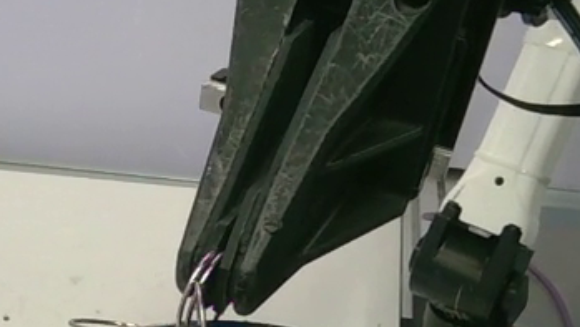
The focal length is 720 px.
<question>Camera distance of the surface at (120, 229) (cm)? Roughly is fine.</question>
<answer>It's roughly 77 cm from the lens.</answer>
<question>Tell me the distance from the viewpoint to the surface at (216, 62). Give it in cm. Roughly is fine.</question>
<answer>It's roughly 84 cm from the lens.</answer>
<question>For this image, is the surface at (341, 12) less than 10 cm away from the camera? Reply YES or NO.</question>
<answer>NO.</answer>
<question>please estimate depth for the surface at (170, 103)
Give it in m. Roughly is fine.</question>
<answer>It's roughly 0.88 m from the lens.</answer>
